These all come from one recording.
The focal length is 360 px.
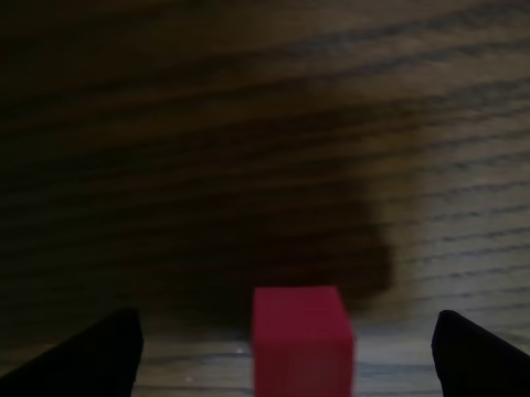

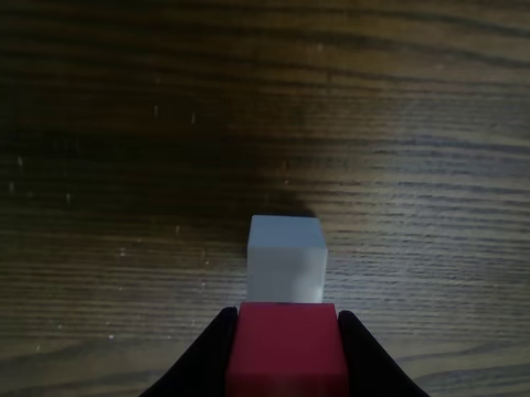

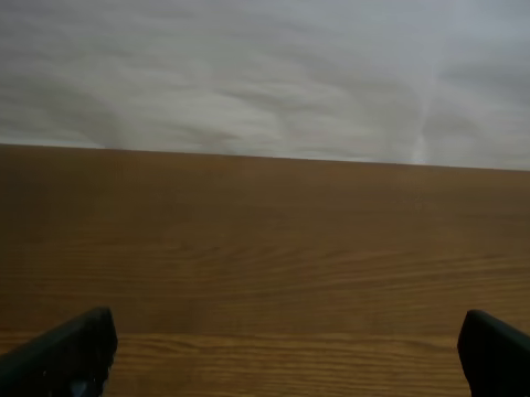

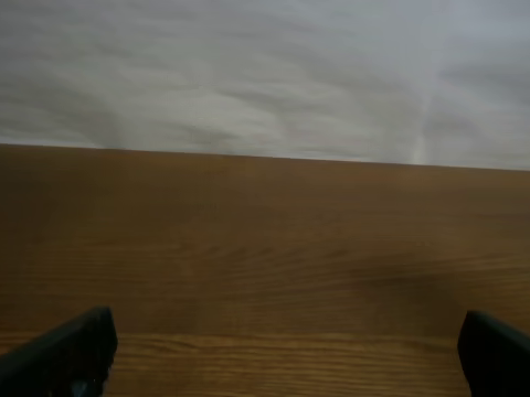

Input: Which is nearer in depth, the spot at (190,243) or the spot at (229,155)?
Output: spot at (190,243)
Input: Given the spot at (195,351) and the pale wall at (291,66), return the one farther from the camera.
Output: pale wall at (291,66)
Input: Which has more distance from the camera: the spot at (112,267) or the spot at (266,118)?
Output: spot at (266,118)
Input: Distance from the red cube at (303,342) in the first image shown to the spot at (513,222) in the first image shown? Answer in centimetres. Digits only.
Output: 8.5
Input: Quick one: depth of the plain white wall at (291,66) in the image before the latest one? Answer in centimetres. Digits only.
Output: 57.5
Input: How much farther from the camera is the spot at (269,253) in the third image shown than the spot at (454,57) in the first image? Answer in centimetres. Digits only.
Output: 30.6
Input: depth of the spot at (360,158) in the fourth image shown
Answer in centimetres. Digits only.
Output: 65.2
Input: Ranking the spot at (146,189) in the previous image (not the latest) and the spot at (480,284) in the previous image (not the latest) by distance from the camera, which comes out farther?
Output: spot at (146,189) in the previous image (not the latest)
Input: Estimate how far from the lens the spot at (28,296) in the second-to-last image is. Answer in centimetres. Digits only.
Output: 34.2
